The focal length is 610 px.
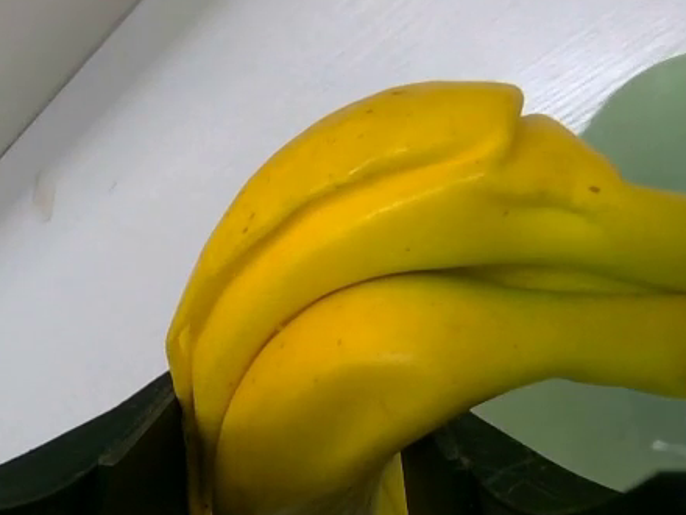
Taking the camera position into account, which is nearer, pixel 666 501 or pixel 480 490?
pixel 666 501

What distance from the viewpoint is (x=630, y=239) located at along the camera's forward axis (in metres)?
0.10

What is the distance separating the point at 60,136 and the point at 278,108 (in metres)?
0.18

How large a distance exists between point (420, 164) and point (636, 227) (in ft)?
0.12

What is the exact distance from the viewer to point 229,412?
0.335ft

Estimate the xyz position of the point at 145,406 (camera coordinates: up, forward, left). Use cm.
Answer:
(-2.6, 10.4, 3.5)

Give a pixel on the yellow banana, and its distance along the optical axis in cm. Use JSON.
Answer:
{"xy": [429, 333], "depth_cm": 9.1}

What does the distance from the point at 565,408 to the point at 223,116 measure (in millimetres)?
245

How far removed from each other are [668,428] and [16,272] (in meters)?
0.44

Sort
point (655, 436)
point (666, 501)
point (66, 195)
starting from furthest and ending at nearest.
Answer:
point (66, 195) > point (655, 436) > point (666, 501)

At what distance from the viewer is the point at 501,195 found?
0.302 ft

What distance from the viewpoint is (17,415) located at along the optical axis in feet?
1.53

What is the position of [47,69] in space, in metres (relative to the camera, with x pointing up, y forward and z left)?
(0.123, 0.404, 0.194)

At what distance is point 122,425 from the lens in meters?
0.09

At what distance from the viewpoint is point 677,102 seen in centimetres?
22.5

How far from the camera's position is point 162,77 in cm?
38.3

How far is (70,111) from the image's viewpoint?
42.0 centimetres

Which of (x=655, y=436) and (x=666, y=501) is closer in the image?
(x=666, y=501)
